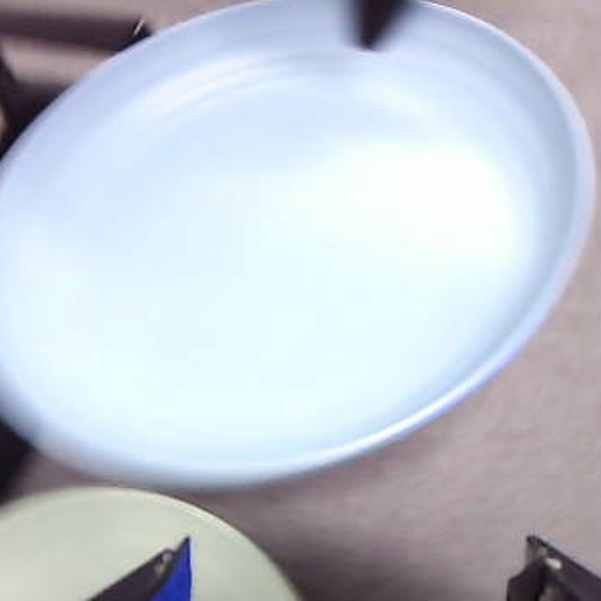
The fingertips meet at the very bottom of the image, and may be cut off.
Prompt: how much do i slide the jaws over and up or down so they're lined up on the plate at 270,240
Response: left: 3.4 centimetres and up: 2.3 centimetres

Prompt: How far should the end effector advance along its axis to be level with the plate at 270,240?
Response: 20.3 centimetres

